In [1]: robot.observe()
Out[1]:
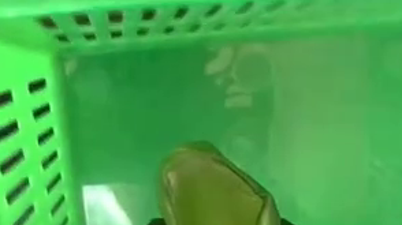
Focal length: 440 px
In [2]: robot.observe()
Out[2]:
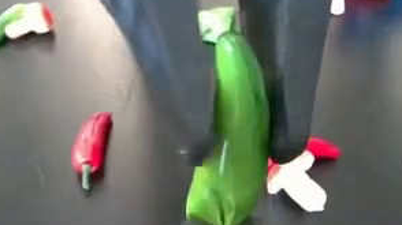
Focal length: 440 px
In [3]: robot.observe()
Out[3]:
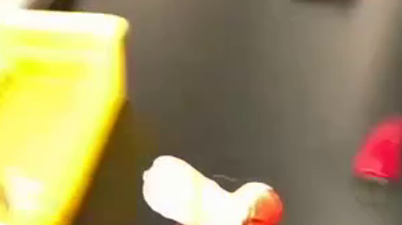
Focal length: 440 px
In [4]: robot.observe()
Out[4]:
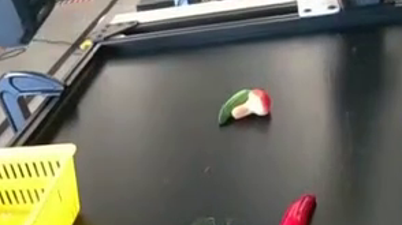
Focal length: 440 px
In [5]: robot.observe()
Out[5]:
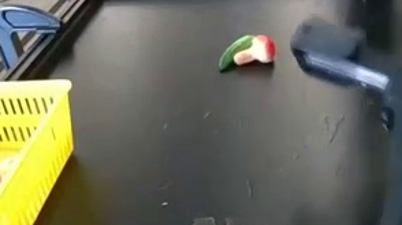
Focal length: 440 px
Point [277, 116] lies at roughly 35.0 cm from the camera.
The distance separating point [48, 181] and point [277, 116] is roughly 17.8 cm.
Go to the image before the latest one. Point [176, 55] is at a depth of 59.7 cm.
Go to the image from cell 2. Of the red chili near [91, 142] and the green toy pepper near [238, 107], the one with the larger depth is the red chili.
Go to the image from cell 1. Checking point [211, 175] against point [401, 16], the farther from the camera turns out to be point [401, 16].
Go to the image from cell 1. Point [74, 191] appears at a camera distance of 13.9 cm.
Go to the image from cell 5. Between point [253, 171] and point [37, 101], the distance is 17.0 cm.
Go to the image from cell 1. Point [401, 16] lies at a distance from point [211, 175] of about 9.9 cm.
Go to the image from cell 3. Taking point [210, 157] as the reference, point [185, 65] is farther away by 5.5 cm.
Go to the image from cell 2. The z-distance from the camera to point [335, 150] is 25.5 cm.
